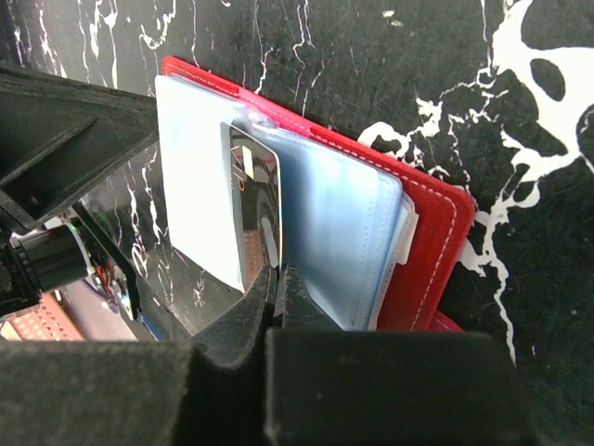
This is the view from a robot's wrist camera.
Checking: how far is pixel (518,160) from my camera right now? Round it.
9 centimeters.
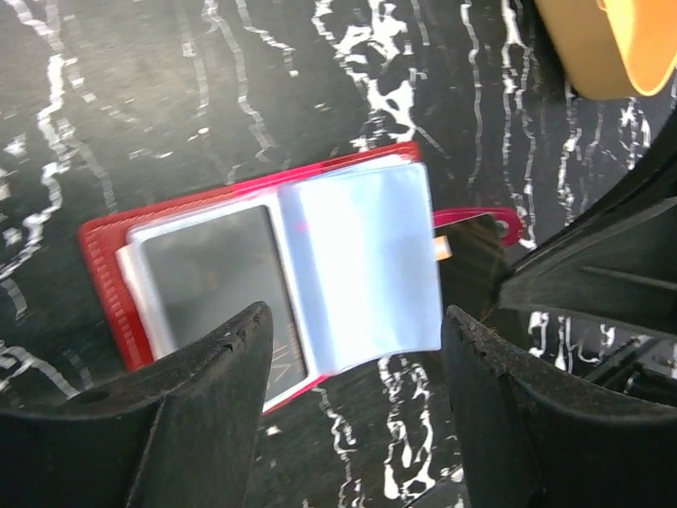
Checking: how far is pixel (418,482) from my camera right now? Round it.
29 centimeters.
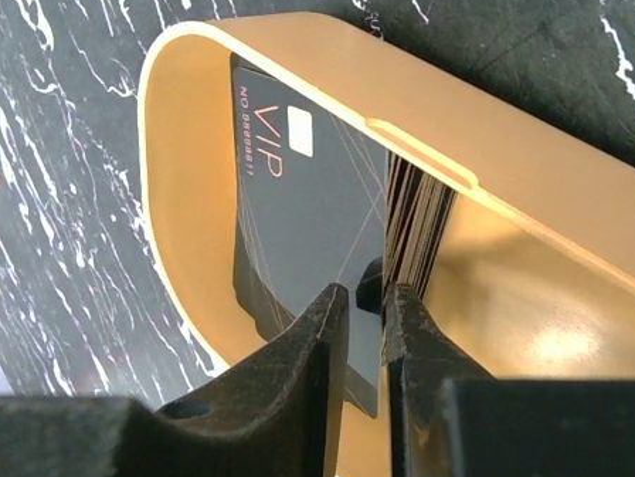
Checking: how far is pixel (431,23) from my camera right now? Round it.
14 centimeters.
